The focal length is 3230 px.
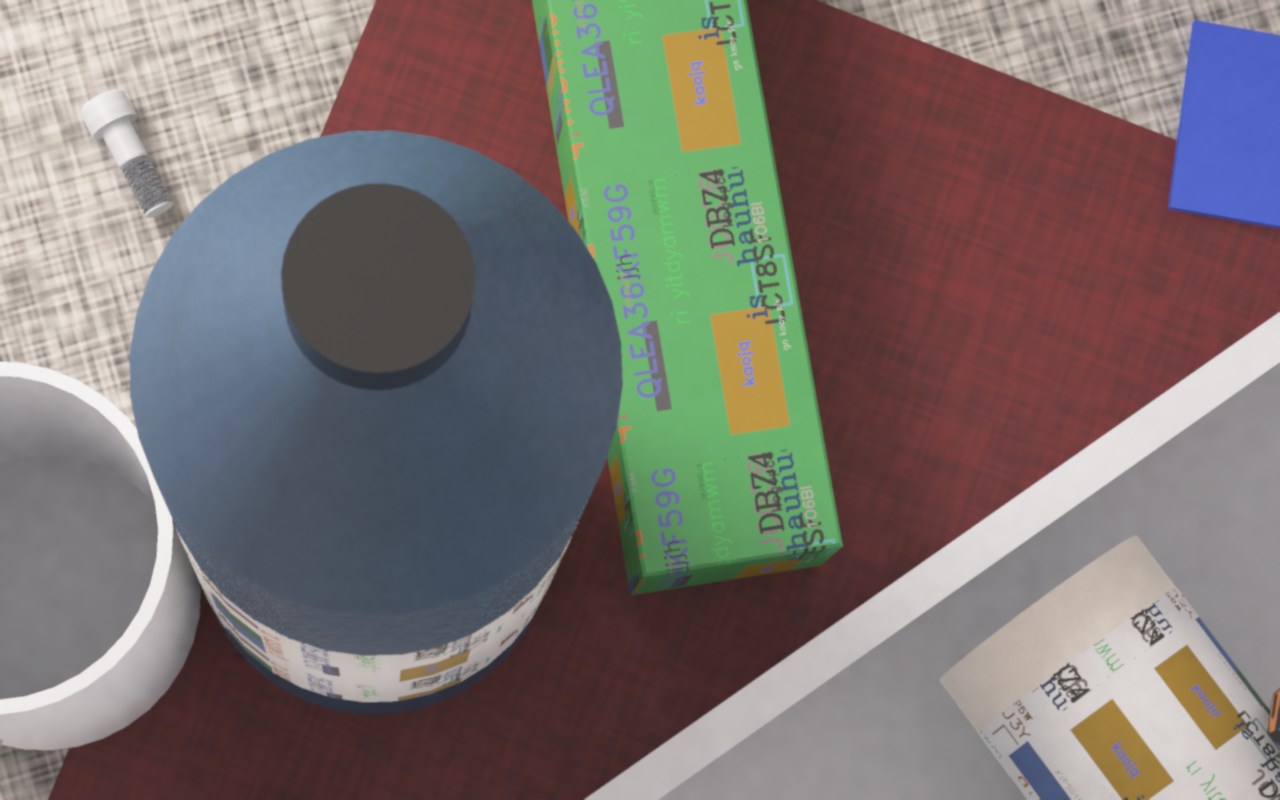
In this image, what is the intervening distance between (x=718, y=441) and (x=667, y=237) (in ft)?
0.169

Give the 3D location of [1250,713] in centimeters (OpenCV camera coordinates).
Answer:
(13.6, 7.0, 72.1)

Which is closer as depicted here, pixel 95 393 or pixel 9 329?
pixel 95 393

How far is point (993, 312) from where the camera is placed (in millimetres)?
829

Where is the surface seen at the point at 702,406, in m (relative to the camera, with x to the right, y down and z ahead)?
(0.015, 0.002, 0.777)

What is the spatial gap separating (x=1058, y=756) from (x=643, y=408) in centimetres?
13.3

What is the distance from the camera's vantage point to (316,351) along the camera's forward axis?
498 mm

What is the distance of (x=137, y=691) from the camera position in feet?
2.454

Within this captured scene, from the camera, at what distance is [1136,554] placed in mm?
731

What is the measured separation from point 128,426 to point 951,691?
197 mm

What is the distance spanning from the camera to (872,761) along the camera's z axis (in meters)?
0.803

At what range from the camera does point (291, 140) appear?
0.822 meters

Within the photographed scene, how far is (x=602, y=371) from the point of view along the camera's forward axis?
573 millimetres

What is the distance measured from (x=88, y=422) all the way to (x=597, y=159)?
14.3 cm

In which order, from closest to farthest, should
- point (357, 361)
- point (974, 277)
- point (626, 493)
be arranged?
point (357, 361), point (626, 493), point (974, 277)

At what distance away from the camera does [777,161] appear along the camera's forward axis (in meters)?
0.831

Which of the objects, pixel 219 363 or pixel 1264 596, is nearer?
pixel 219 363
